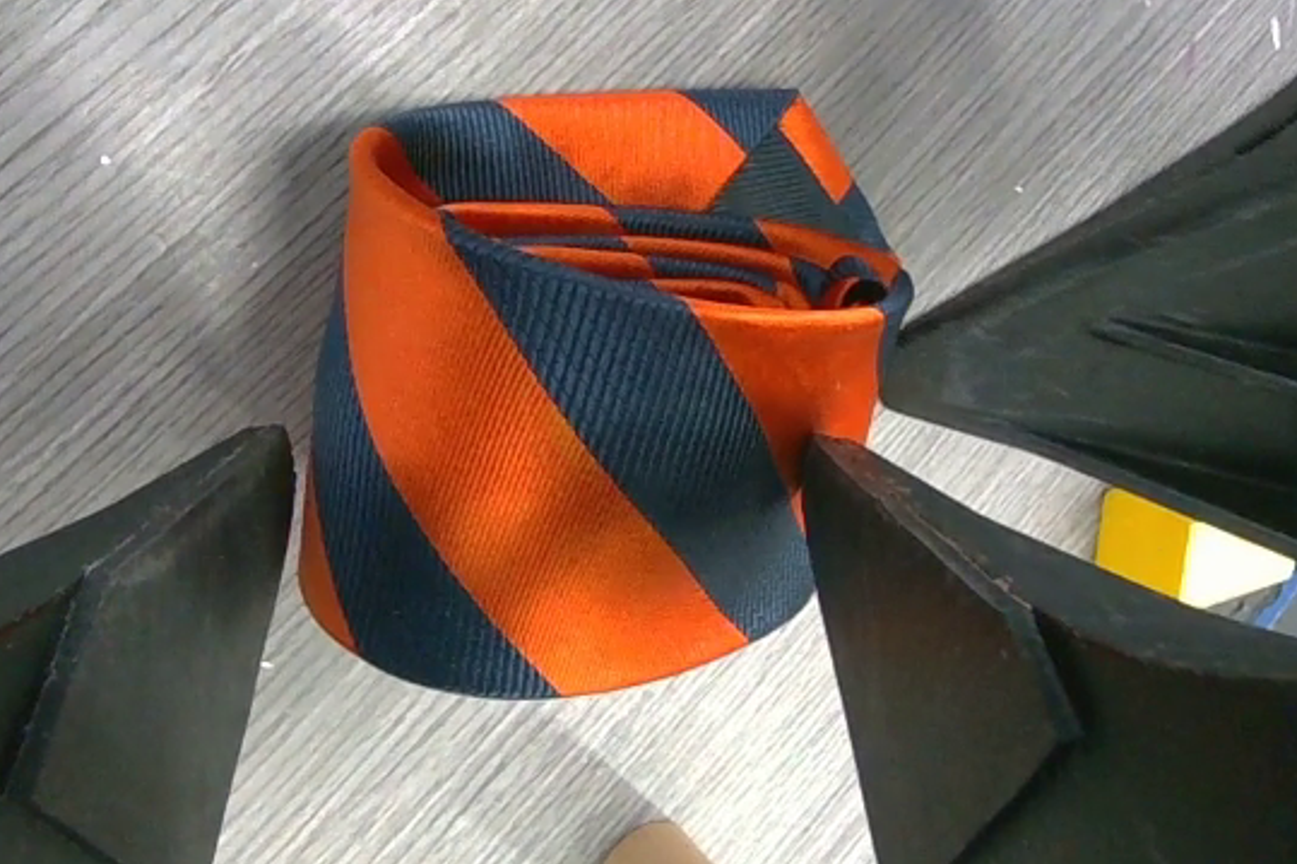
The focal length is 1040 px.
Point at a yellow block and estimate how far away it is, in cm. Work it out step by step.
Pixel: (1173, 554)
Endpoints: (1100, 524), (1258, 589)
Apparent size = sqrt((1258 - 1100)^2 + (589 - 524)^2) = 171 px
Physical size: about 4.3 cm
Distance = focal length * physical size / apparent size = 1040 * 4.3 / 171 = 26.2 cm
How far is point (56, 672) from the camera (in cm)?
8.1
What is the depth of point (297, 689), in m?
0.178
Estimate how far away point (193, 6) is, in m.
0.148
